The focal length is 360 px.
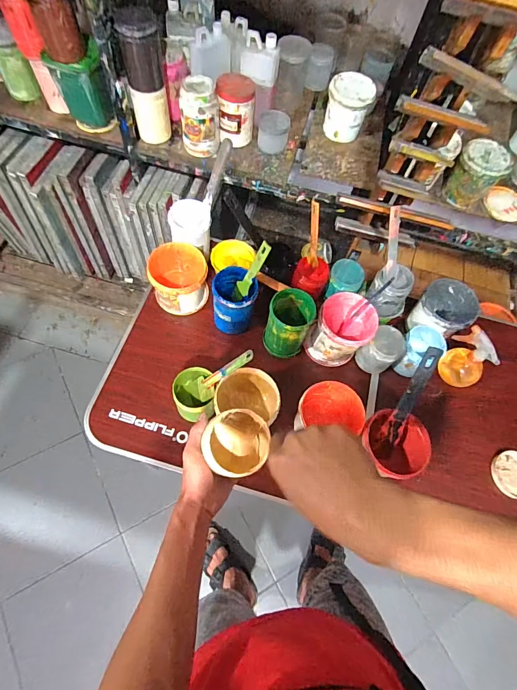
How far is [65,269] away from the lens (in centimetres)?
157.2

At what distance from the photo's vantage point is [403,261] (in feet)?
5.97

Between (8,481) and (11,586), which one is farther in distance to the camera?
(8,481)

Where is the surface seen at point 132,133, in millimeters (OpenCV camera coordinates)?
(-350, -587, 1004)

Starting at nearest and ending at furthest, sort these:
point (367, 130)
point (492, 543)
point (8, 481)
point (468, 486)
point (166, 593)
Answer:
point (492, 543)
point (166, 593)
point (468, 486)
point (367, 130)
point (8, 481)

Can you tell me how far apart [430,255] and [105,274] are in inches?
62.20

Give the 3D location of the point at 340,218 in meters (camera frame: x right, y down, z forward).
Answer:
(0.228, -0.350, 0.998)

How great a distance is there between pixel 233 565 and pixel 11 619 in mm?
728

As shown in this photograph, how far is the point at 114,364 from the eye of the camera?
81.3cm

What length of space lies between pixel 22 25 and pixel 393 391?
1242 millimetres

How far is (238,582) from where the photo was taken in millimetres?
1191

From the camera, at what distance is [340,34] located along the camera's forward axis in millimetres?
1202

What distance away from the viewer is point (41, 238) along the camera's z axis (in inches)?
56.16

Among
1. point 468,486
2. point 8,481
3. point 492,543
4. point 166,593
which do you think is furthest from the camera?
point 8,481

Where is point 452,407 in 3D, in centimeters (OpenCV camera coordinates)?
(47.1, 15.2, 87.4)

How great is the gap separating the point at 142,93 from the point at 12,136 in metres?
0.51

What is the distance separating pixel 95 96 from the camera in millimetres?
943

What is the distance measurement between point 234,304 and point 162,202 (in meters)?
0.56

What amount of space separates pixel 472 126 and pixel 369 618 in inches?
34.88

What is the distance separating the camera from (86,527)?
50.80 inches

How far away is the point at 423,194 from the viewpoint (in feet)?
2.70

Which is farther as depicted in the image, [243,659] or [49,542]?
[49,542]
